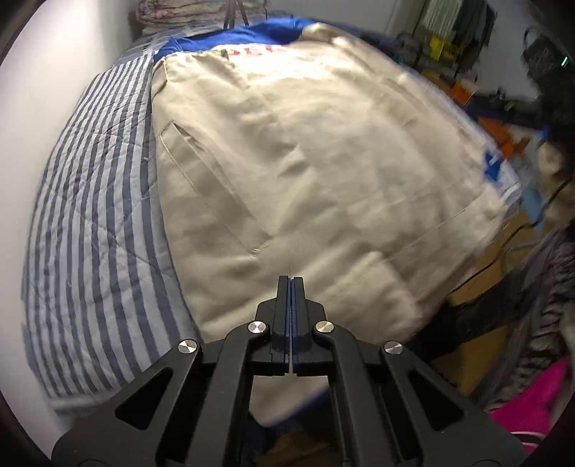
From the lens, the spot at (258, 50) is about 38.9cm away.
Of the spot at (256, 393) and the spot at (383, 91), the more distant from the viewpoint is the spot at (383, 91).
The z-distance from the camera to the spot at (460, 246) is 19.6cm.
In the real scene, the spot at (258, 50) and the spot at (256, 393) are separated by 58.8cm, point to point.
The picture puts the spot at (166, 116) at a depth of 20.3cm.
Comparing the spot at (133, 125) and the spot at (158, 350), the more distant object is the spot at (133, 125).
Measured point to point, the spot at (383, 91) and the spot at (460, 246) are 27.4cm apart.
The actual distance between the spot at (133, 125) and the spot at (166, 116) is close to 8.1cm.
